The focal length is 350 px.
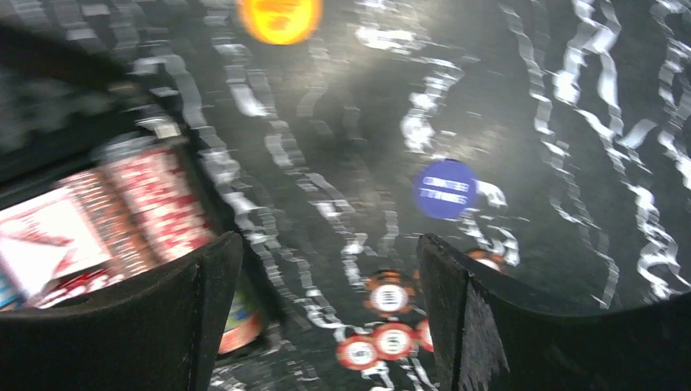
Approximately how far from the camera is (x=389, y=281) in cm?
29.6

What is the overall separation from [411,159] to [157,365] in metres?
0.219

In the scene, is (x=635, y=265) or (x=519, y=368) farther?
(x=635, y=265)

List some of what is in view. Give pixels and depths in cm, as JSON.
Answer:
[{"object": "blue button", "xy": [444, 189], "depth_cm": 27.0}, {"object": "yellow button", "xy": [279, 19], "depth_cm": 23.9}]

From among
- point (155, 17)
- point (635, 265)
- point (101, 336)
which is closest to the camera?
point (101, 336)

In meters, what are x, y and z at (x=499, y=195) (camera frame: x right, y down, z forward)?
(0.118, -0.003, 0.272)

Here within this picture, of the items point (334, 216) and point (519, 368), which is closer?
point (519, 368)

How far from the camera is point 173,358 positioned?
0.297ft

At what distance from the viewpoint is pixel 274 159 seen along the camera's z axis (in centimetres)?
27.4

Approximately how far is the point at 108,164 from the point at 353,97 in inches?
6.88

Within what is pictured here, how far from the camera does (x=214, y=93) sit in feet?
0.853

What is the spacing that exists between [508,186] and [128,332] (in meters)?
0.264

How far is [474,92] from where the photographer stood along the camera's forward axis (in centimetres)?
25.0

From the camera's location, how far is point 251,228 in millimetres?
294

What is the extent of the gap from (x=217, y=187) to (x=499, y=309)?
0.252 metres

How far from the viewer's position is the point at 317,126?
0.264 m

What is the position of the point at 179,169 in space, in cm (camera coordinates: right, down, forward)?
(-11.5, -2.1, 24.4)

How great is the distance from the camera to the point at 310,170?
0.903ft
